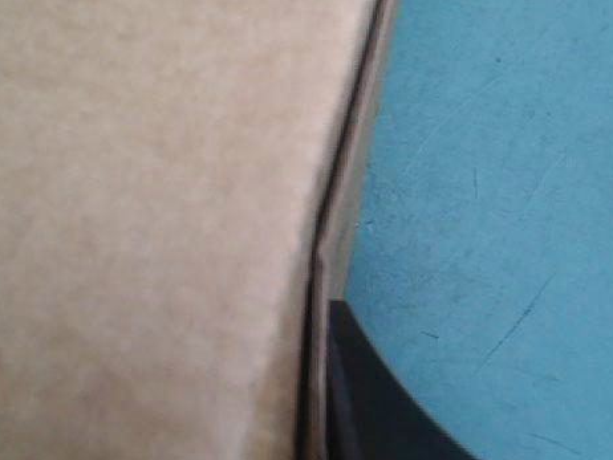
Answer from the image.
please estimate depth for the surface at (516, 423)
Use cm. Answer in JSON.
Answer:
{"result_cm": 25.2}
please estimate depth for the surface at (605, 324)
Use cm. Answer in JSON.
Answer:
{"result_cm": 25.7}
So how far is the surface at (462, 86) from the surface at (540, 444) in cm? Answer in JSON.
Answer:
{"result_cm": 14.4}
Guess how far the surface at (344, 411) is from the lens. Use cm. Answer in JSON.
Answer:
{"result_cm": 8.5}
From the camera, how far is the surface at (462, 86) in cm? Answer in JSON.
Answer:
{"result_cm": 28.0}
camera to the surface at (418, 153) distance pls
Use cm. Answer in JSON.
Answer:
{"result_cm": 27.5}
Based on this photo, what's the distance between the surface at (605, 324) and the surface at (344, 411) in cm? Answer in JSON.
Answer:
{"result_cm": 20.4}
